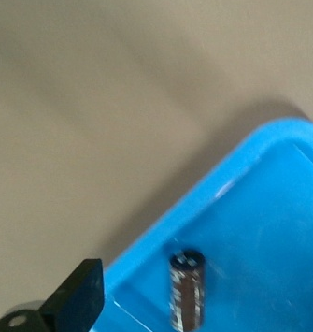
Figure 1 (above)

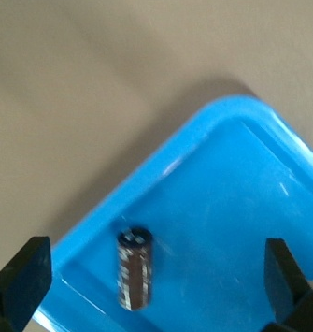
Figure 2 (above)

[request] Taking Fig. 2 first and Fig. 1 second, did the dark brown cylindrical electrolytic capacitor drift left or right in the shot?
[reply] Right.
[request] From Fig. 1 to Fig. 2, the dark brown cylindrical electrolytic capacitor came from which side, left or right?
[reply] Right.
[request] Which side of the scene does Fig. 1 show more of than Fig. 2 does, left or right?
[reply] Left.
